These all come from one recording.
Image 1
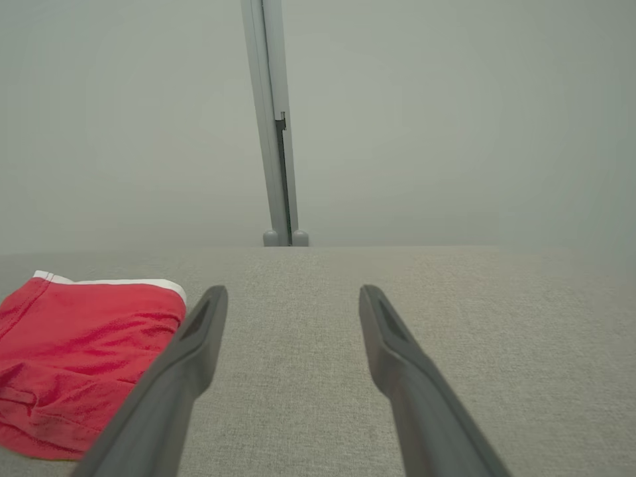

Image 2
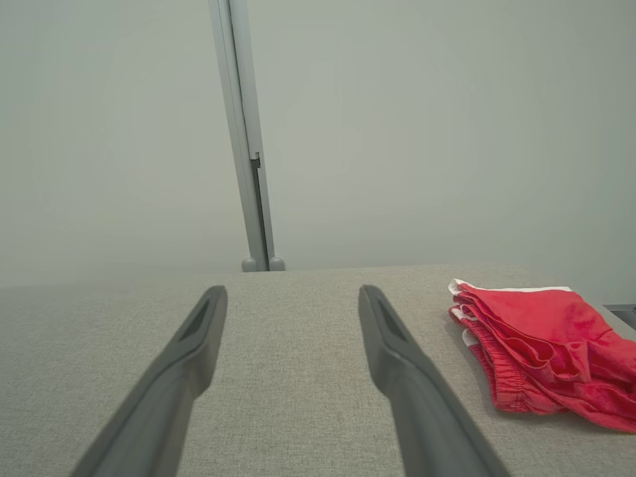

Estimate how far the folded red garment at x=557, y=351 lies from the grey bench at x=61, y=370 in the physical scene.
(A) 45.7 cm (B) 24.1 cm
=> (A) 45.7 cm
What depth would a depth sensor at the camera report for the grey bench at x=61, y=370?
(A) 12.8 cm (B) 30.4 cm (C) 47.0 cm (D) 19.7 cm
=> (B) 30.4 cm
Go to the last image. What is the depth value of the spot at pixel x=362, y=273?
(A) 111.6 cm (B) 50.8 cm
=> (B) 50.8 cm
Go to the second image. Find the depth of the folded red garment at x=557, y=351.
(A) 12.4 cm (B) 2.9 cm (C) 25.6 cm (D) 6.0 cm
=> (C) 25.6 cm
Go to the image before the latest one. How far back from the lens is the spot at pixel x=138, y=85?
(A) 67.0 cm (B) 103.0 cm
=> (A) 67.0 cm
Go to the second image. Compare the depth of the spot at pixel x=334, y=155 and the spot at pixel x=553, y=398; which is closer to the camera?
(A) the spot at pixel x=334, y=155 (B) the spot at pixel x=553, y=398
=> (B) the spot at pixel x=553, y=398
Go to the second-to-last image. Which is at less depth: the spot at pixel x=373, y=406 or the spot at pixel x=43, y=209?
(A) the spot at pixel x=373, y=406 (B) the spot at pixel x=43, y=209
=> (A) the spot at pixel x=373, y=406
